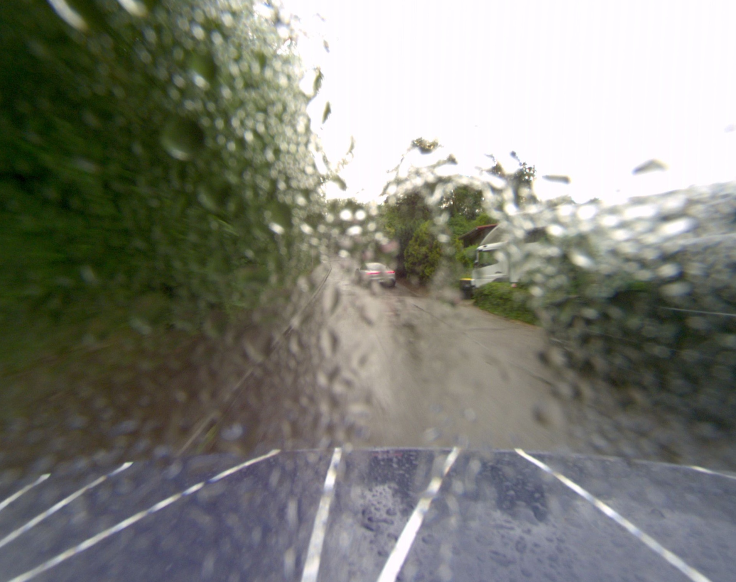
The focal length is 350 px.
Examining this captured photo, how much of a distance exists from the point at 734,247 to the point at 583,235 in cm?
413

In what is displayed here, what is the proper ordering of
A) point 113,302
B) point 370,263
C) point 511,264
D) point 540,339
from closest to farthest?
point 113,302
point 540,339
point 511,264
point 370,263

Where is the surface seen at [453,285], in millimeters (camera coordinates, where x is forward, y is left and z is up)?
(19866, -4597, 356)

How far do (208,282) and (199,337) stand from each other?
1.12 metres

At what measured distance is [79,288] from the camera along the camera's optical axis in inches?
144

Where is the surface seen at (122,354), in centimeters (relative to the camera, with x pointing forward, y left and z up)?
(495, 364, -94)

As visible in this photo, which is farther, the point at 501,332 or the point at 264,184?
the point at 501,332

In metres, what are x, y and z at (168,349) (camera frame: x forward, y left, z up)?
(5.84, 3.46, -1.01)

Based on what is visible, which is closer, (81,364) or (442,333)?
(81,364)

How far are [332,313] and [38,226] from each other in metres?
8.94

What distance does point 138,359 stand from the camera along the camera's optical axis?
16.6 ft

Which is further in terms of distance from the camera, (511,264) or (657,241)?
(511,264)

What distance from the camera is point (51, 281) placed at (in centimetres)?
341

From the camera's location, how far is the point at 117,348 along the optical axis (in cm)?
480

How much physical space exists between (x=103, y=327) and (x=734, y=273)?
6854 mm

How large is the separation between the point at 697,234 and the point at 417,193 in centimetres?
5968

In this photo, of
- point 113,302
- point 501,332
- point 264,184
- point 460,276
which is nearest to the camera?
point 113,302

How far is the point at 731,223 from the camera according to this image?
739cm

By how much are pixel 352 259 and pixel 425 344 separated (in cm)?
6176

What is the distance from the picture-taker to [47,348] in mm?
3634

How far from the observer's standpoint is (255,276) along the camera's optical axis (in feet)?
41.0

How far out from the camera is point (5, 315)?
8.98 ft

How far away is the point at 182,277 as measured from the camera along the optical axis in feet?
18.9
